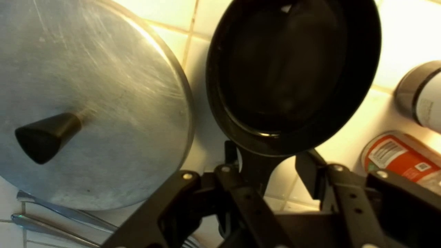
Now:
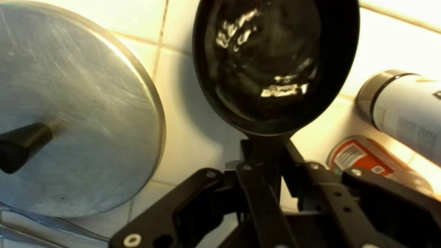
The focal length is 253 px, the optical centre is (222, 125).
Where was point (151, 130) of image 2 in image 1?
[181, 122]
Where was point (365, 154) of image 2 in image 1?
[405, 150]
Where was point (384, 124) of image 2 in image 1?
[430, 118]
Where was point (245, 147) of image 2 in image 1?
on the gripper
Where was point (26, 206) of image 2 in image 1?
[52, 197]
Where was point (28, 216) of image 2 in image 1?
[51, 208]
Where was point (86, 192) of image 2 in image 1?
[112, 184]
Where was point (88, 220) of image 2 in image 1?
[111, 213]
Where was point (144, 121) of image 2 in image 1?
[174, 112]
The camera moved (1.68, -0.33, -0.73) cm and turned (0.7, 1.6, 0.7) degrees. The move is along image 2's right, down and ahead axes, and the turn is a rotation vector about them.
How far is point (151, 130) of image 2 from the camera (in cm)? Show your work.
Same point in image 1: (181, 122)
Lens distortion: small
Corrected for the turn = (181, 122) rotated by (-0.7, -1.6, -0.7) degrees = (174, 126)
Parallax in x = 174 - 151 = 23 px
Pixels from centre = 174 - 222 = -48 px
Depth = (focal length * move right - pixels from centre * move ahead) / parallax = (253 * 1.68 - (-48) * (-0.73)) / 23 = (425.04 - 35.04) / 23 = 390 / 23 = 17.0 cm
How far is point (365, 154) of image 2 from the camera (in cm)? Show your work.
Same point in image 1: (405, 150)
Lens distortion: small
Corrected for the turn = (405, 150) rotated by (-0.7, -1.6, -0.7) degrees = (395, 150)
Parallax in x = 395 - 365 = 30 px
Pixels from centre = 395 - 222 = 173 px
Depth = (focal length * move right - pixels from centre * move ahead) / parallax = (253 * 1.68 - 173 * (-0.73)) / 30 = (425.04 - (-126.29)) / 30 = 551.33 / 30 = 18.4 cm
